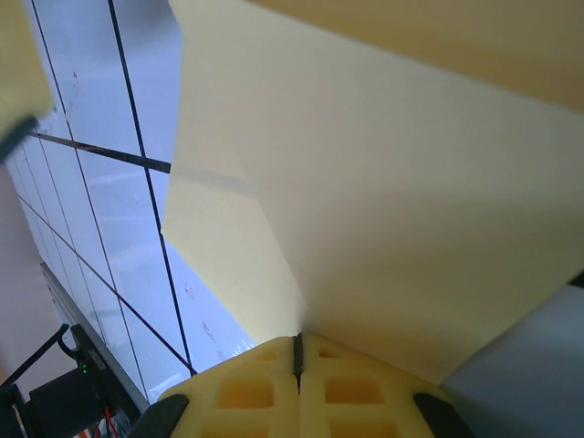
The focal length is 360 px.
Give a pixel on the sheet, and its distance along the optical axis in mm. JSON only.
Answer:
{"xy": [411, 201], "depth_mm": 59}

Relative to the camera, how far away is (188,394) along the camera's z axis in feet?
0.21

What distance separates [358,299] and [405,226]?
2.2cm

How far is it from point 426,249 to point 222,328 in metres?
0.09

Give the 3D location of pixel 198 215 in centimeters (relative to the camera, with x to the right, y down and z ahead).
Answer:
(-3.0, -0.2, 11.7)

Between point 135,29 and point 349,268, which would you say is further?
point 135,29

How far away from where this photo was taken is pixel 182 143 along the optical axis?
0.11 m

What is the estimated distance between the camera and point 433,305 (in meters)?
0.06

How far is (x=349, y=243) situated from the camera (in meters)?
0.07

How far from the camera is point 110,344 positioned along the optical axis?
0.33 meters

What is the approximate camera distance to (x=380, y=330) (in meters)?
0.07

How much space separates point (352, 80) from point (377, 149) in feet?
0.04

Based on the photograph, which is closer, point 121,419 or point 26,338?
point 121,419

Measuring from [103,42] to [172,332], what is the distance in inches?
5.08

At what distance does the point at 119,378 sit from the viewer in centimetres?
34.4

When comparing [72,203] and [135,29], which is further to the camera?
[72,203]

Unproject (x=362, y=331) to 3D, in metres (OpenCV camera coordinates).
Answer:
(0.015, 0.023, 0.078)

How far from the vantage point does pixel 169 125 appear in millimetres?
113
